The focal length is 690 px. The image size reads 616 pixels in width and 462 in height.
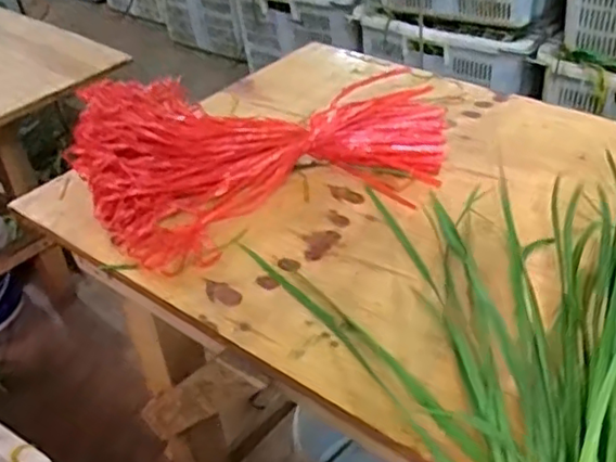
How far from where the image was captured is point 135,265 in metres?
0.575

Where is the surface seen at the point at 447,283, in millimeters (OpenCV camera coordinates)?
(105, 40, 520)

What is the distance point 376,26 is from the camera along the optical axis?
1.878m

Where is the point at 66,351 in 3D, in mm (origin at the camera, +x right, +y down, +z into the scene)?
(-464, 232, 1332)

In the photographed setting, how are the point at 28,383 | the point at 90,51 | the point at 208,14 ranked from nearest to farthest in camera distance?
the point at 90,51 < the point at 28,383 < the point at 208,14

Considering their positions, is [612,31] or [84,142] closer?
[84,142]

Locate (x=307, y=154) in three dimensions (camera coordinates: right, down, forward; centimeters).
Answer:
(-0.1, -7.4, 67.2)

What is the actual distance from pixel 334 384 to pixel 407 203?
0.725 ft

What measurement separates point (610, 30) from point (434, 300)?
1167 mm

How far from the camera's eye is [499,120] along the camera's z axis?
29.12 inches

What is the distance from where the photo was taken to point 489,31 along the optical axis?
168.7cm

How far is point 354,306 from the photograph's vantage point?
20.38 inches

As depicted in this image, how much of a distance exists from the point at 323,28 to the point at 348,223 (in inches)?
59.84

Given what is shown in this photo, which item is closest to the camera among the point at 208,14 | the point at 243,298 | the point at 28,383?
the point at 243,298

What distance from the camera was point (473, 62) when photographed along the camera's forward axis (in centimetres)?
170.8

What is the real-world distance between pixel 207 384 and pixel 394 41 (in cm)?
145.2

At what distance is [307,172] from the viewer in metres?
0.670

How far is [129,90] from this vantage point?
71.1 centimetres

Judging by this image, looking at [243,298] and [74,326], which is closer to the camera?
[243,298]

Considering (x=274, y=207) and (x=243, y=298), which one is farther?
(x=274, y=207)

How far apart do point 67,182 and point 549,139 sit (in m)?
0.487

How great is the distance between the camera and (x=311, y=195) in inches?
25.36

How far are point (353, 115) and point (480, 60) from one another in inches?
45.15
